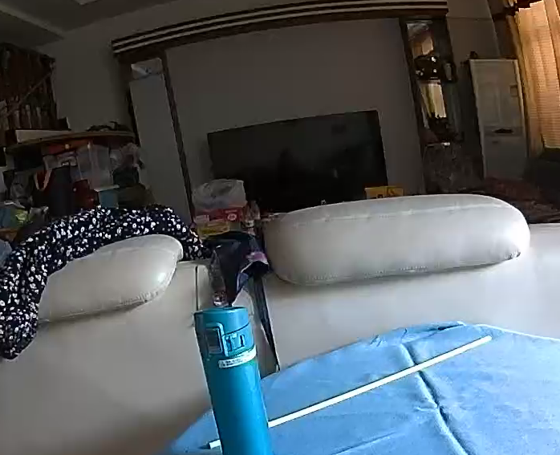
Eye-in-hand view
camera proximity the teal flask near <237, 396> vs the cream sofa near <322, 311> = teal flask
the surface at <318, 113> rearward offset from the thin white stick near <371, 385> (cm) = 415.6
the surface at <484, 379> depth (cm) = 73.4
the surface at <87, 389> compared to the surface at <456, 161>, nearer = surface at <87, 389>
